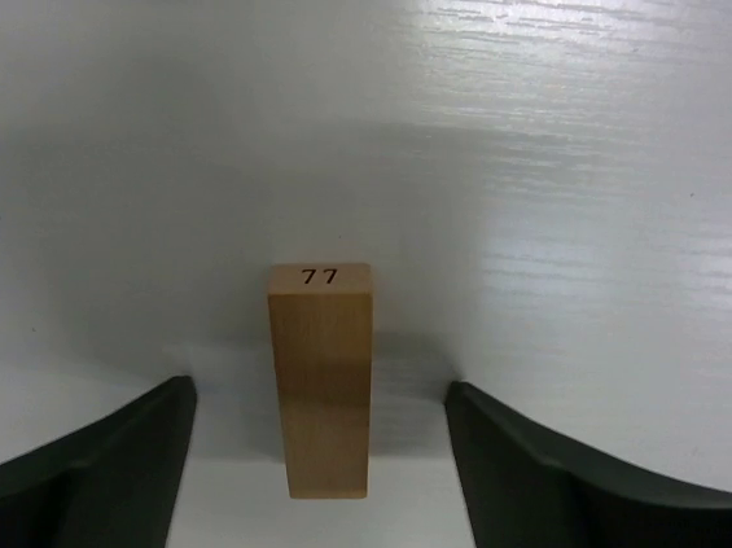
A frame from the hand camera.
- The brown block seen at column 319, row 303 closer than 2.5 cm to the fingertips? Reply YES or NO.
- NO
